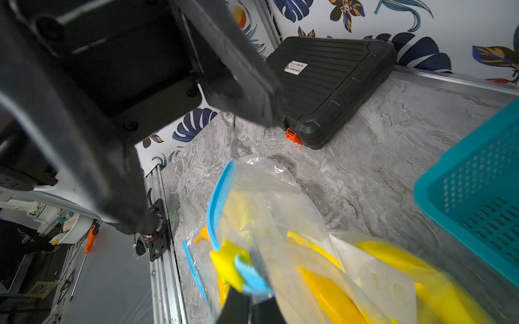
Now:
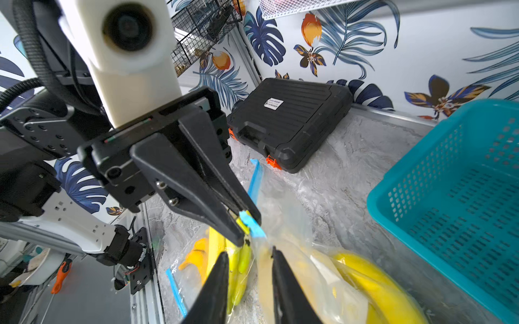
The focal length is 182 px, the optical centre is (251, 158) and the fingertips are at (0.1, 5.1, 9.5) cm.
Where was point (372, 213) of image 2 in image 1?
[418, 202]
